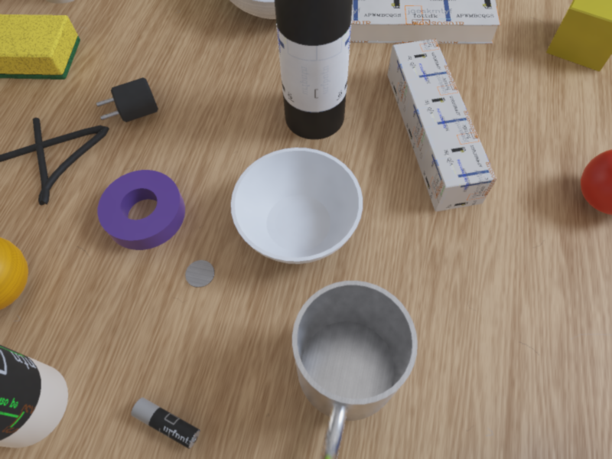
Q1. Give the depth of the bowl at column 297, row 205 relative to the camera. (in cm) Answer in JSON.
A1. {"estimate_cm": 43.6}

Q2. Where along the depth axis is the box at column 439, row 126, counting from the camera (cm)? Answer in JSON.
A2. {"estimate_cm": 42.7}

Q3. What's the distance to the surface at column 459, row 1 from the camera position (cm)? Answer in JSON.
A3. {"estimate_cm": 52.5}

Q4. The box at column 439, row 126 to the surface at column 111, row 194, how far (cm)? Answer in JSON.
A4. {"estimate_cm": 29.6}

Q5. The battery at column 165, row 422 — depth (cm)? Answer in JSON.
A5. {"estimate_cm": 34.3}

Q6. Quick one: depth of the surface at column 111, row 194 (cm)? Answer in JSON.
A6. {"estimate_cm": 42.8}

Q7. Give me the depth of the surface at column 463, row 269. (in cm) Answer in JSON.
A7. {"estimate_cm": 40.7}

Q8. Give me the depth of the surface at column 302, row 230. (in cm) Answer in JSON.
A8. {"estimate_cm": 42.4}

